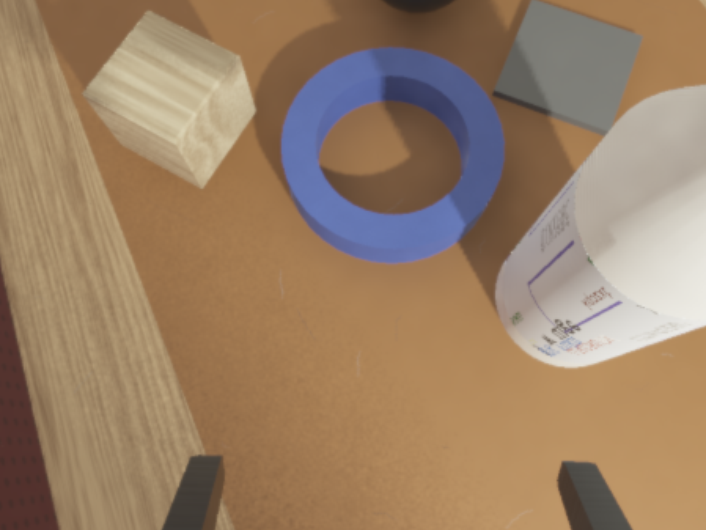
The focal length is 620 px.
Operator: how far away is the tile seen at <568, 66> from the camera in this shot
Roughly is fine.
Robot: Approx. 13 inches
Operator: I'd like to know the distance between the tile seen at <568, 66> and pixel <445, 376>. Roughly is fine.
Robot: Approx. 7 inches
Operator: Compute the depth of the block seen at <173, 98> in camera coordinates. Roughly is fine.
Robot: Approx. 11 inches
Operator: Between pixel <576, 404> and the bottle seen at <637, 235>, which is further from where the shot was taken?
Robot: Pixel <576, 404>
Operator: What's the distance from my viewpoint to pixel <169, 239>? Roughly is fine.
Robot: Approx. 12 inches
